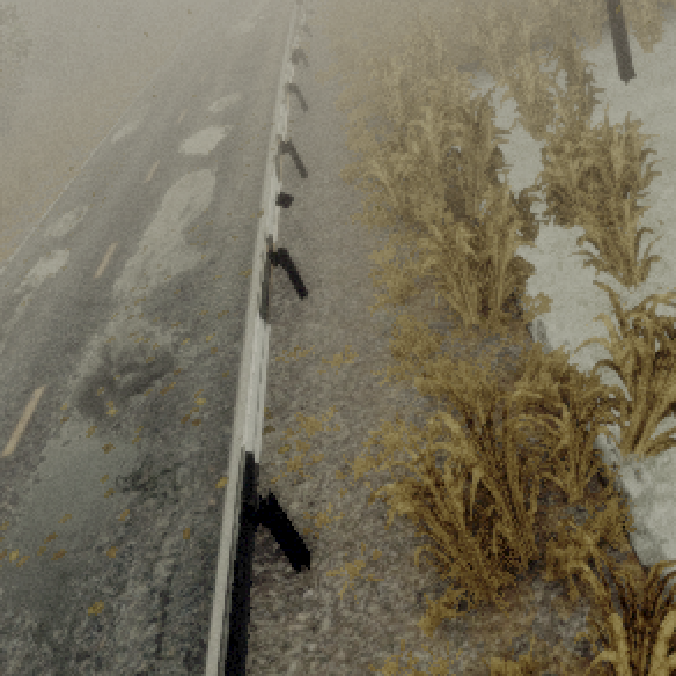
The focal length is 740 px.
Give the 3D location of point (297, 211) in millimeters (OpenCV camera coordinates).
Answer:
(-797, -2583, 14565)

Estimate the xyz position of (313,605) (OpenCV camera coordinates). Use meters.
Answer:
(-0.20, 2.34, 7.29)

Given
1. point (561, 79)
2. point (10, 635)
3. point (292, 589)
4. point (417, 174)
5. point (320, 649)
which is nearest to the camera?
point (320, 649)

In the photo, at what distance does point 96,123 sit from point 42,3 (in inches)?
595

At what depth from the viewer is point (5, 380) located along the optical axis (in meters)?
13.1

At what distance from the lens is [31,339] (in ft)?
46.4

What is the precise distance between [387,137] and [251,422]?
8712 mm

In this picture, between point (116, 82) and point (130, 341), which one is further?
point (116, 82)

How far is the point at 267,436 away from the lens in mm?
9414

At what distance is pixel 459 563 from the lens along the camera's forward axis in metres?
6.50

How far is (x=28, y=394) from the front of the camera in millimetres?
12343

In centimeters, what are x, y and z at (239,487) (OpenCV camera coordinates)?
(-91, 133, 739)

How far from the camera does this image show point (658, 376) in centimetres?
684

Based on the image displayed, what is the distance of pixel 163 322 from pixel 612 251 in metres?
7.27

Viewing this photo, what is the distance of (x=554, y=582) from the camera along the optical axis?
6.45 meters

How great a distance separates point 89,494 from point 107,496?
349 millimetres

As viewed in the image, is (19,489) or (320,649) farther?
(19,489)

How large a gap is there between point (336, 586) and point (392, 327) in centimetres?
379

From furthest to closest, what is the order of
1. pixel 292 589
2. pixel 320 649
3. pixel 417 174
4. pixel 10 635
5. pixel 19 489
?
pixel 417 174 → pixel 19 489 → pixel 10 635 → pixel 292 589 → pixel 320 649

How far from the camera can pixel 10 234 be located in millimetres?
21638

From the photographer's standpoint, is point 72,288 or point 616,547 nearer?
point 616,547
